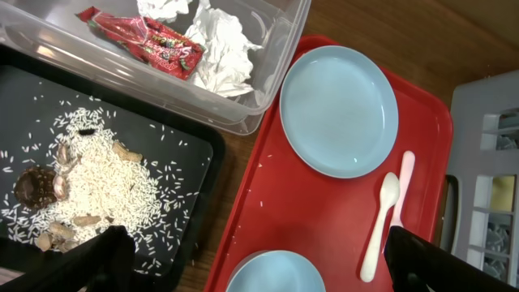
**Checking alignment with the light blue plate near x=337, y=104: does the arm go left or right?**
Right

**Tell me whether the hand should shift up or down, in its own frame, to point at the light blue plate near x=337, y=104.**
Down

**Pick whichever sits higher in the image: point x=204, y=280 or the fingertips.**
The fingertips

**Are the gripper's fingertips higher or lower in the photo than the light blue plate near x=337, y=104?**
Lower

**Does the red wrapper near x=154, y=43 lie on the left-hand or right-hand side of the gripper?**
Left

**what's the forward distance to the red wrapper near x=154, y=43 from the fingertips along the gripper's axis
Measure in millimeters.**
About 251 millimeters

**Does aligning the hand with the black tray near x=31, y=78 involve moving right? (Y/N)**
N

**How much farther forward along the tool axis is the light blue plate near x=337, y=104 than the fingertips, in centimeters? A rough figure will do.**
About 30 centimeters

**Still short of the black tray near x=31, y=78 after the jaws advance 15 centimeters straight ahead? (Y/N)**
Y

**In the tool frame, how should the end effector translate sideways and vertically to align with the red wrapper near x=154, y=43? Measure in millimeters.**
Left: 121 millimeters and up: 46 millimeters

